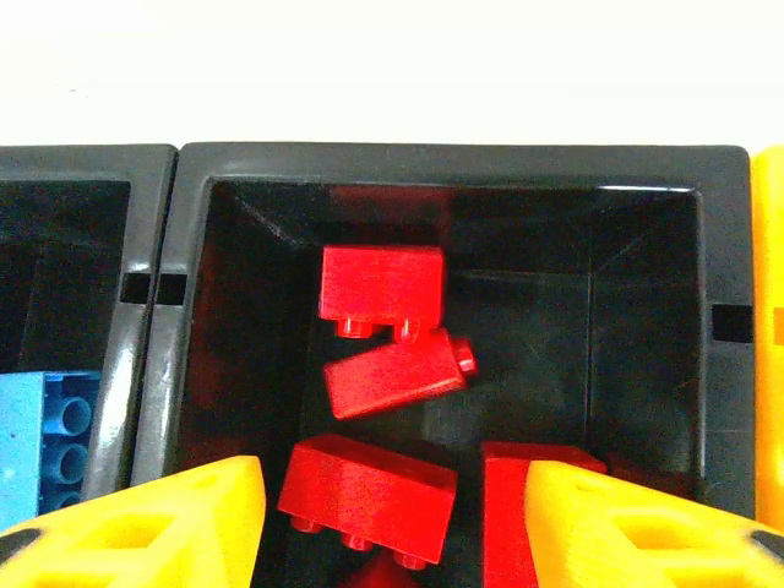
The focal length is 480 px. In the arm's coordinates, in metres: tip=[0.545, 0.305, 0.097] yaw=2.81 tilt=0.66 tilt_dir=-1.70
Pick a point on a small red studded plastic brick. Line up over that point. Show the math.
Small red studded plastic brick: at (387, 499)
Going straight down, the gripper lands at: (425, 451)
Error right in the picture ≈ -0.009 m
Error up in the picture ≈ -0.011 m
Picture right, in the arm's axes = (cos(yaw), sin(yaw)) = (cos(2.81), sin(2.81)) = (-0.946, 0.326)
Picture up, in the arm's axes = (-sin(yaw), cos(yaw)) = (-0.326, -0.946)
Move = error right · picture right + error up · picture up = -0.009 · (-0.946, 0.326) + (-0.011) · (-0.326, -0.946) = (0.012, 0.007) m
Goal = tip + move = (0.545, 0.305) + (0.012, 0.007) = (0.557, 0.312) m
Distance to move = √(0.012² + 0.007²) = 0.014 m
Lined up already (within 0.02 m)? 0.014 < 0.02, so yes
